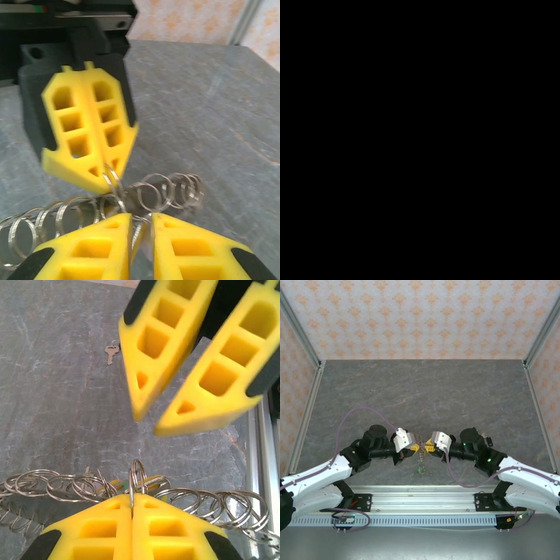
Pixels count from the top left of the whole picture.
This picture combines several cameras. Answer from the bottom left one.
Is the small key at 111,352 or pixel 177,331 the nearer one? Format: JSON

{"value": "pixel 177,331"}

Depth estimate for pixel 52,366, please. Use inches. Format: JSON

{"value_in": 14.6}

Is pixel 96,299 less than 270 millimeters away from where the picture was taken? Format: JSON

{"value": false}

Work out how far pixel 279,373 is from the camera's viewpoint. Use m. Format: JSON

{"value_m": 0.080}

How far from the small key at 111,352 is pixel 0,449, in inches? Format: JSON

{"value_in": 9.3}

